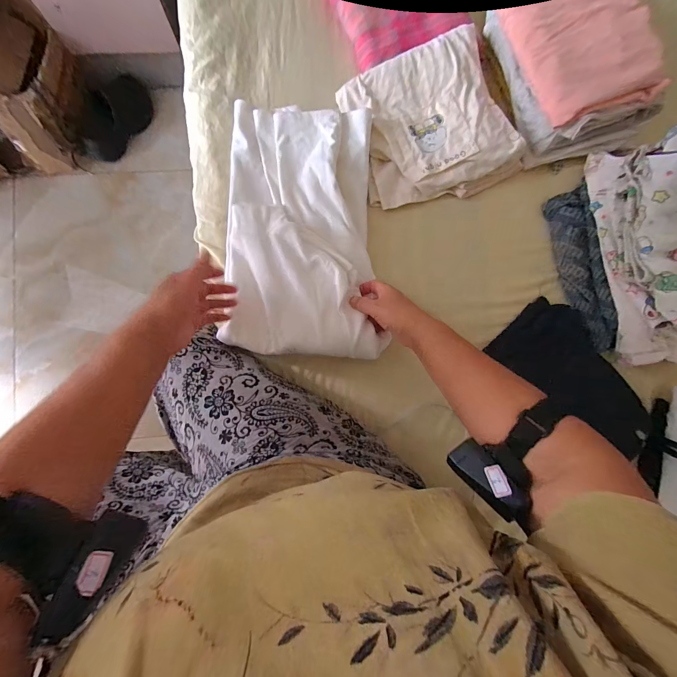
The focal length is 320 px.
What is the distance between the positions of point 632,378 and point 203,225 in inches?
31.26

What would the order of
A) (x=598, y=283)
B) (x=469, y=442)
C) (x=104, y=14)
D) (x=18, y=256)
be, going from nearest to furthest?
1. (x=469, y=442)
2. (x=598, y=283)
3. (x=104, y=14)
4. (x=18, y=256)

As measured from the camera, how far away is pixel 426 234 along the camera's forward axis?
1.841ft

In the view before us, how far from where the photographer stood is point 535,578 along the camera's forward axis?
6.64 inches

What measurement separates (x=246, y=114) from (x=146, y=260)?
68.5cm

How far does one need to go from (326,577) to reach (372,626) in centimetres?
3.3

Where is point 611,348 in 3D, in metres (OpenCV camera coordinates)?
(0.445, 0.016, 0.525)

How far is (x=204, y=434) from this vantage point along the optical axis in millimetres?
404

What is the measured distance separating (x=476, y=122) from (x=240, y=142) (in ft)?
1.233

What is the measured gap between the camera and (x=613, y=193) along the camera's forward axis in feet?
1.644

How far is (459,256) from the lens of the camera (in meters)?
0.559

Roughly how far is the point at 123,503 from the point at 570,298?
0.784 meters

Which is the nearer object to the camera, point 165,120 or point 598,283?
point 598,283

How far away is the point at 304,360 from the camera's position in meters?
0.512

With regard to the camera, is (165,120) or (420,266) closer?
(420,266)

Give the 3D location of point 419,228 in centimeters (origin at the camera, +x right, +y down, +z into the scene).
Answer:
(14.1, -19.1, 56.0)

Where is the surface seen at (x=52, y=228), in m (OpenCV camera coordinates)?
(-0.851, -0.327, 0.960)

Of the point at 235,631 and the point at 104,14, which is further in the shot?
the point at 104,14

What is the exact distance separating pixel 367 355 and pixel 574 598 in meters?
0.340

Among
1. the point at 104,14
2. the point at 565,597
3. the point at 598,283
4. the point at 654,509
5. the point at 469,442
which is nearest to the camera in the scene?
the point at 565,597

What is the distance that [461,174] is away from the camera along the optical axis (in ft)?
1.733

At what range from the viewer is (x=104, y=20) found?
2.752ft

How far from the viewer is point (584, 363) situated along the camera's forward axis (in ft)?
1.818
